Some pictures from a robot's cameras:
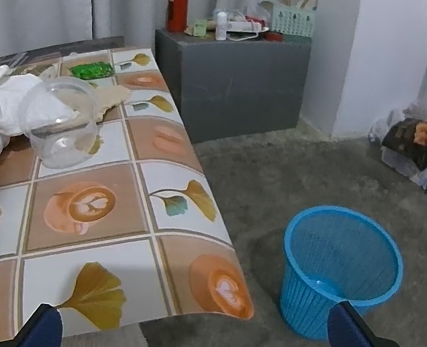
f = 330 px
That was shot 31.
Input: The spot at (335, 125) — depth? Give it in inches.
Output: 53.9
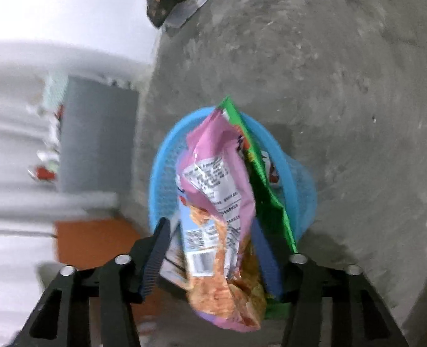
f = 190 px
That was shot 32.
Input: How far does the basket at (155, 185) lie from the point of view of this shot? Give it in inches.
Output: 12.2
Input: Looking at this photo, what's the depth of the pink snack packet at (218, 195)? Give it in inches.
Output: 5.7
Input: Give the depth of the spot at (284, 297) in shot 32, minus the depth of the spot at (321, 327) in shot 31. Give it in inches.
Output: -20.1
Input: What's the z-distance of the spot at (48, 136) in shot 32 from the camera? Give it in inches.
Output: 30.2
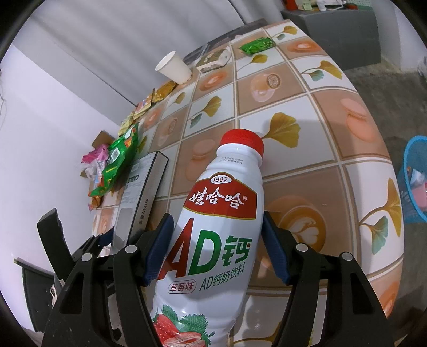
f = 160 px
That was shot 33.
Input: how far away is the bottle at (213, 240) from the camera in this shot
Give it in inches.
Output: 3.3
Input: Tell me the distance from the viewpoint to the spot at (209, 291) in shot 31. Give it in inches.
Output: 7.7
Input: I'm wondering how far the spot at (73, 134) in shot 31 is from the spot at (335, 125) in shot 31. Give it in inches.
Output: 49.5
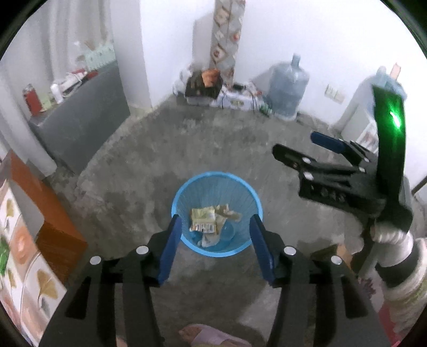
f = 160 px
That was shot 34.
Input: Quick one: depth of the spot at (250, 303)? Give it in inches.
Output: 18.6
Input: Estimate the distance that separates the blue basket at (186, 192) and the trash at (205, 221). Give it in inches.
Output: 4.8
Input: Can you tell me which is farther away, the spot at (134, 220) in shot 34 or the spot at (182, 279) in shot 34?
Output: spot at (134, 220) in shot 34
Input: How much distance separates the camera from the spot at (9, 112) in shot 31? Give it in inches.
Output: 10.9
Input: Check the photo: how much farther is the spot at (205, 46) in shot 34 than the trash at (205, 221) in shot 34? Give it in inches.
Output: 18.3
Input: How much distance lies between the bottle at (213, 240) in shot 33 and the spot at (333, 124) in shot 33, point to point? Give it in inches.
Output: 5.8
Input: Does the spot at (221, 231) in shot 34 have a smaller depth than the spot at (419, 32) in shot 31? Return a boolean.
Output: True
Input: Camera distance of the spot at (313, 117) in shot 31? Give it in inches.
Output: 57.6
